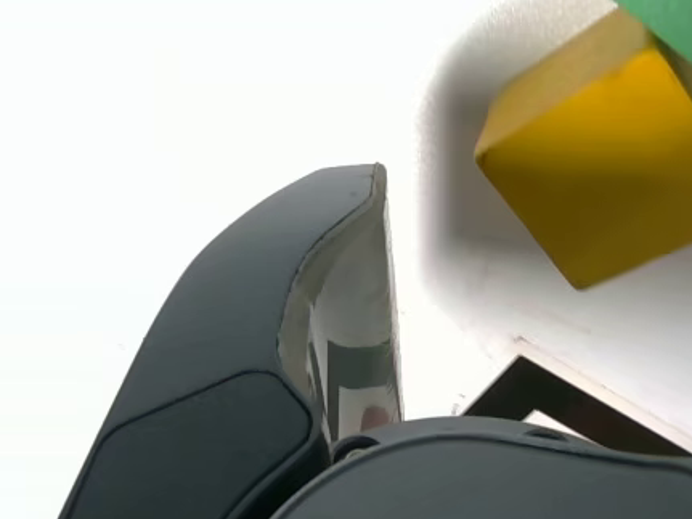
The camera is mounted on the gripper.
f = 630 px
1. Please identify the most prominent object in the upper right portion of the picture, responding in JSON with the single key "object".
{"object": "yellow cube"}
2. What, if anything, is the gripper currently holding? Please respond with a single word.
Nothing
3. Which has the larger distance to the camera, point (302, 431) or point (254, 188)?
point (254, 188)
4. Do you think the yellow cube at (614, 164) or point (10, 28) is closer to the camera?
the yellow cube at (614, 164)
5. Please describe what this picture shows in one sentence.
The picture shows a dark grey gripper over a bright white surface, with a yellow cube at the upper right, part of a green object in the top right corner, and a black marking at the lower right.
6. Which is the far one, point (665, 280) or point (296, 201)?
point (665, 280)
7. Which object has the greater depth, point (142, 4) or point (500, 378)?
point (500, 378)
